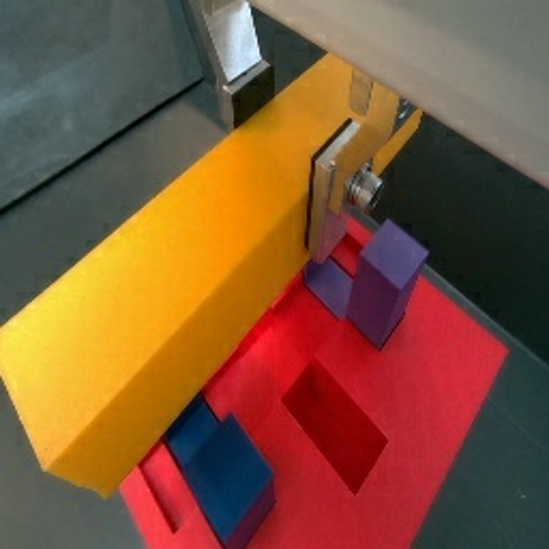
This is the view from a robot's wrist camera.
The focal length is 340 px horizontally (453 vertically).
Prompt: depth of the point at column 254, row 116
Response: ~0.136 m

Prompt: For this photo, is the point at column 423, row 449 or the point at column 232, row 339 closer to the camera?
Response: the point at column 232, row 339

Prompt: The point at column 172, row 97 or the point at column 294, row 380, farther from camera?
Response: the point at column 172, row 97

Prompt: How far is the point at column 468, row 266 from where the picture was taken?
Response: ~0.301 m

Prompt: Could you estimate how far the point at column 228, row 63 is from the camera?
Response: ~0.125 m

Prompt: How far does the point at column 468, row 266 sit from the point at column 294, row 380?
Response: ~0.185 m

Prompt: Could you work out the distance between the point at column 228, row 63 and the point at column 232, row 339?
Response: ~0.077 m

